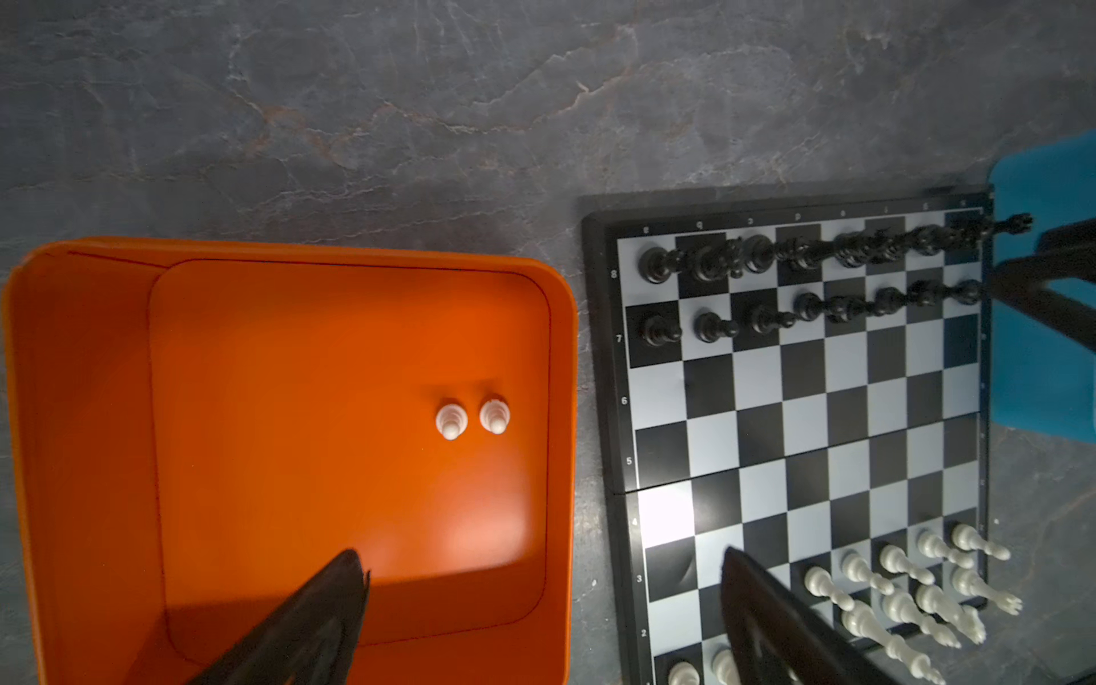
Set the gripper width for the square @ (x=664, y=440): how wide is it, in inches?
About 1.2 inches across.
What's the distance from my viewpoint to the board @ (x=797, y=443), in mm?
That's 231 millimetres.
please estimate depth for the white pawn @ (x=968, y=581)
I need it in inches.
10.2 inches from the camera.
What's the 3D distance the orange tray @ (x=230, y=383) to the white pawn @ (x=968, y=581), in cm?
Around 46.2 centimetres, point to point.
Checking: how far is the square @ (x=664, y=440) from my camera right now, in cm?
Close to 21.3 centimetres.
